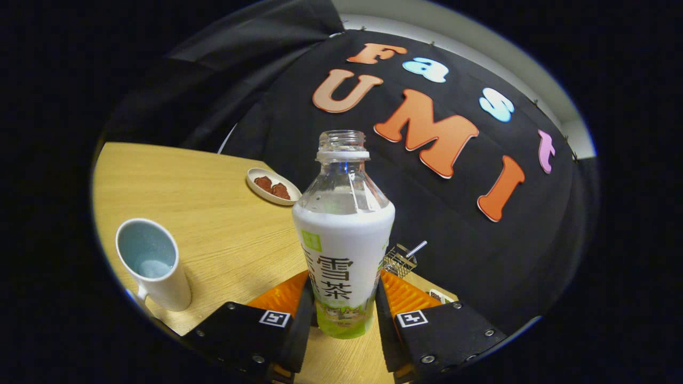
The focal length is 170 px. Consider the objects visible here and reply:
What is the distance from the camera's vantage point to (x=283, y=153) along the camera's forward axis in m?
0.696

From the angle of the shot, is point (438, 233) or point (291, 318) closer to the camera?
point (291, 318)

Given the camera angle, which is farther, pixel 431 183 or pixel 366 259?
pixel 431 183

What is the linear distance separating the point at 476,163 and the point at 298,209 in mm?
615

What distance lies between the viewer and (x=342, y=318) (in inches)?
4.21

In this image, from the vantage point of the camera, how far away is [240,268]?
199mm

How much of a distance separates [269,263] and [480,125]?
77.5 cm

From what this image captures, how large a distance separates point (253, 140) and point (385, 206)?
0.880 metres

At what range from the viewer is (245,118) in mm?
755

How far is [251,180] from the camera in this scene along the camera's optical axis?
0.405 meters

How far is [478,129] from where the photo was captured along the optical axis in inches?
17.59

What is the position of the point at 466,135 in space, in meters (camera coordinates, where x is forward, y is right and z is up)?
(0.462, 0.414, 0.253)

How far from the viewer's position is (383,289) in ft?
0.347

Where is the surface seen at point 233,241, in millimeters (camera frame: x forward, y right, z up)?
(239, -187, -81)

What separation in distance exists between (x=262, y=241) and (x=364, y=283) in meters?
0.240

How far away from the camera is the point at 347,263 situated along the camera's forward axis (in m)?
0.085

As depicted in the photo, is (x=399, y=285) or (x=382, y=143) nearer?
(x=399, y=285)

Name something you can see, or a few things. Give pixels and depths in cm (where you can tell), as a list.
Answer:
- wooden table (224, 230): 24.9 cm
- small oval dish (273, 186)
- clear plastic bottle (343, 240)
- white cup (153, 263)
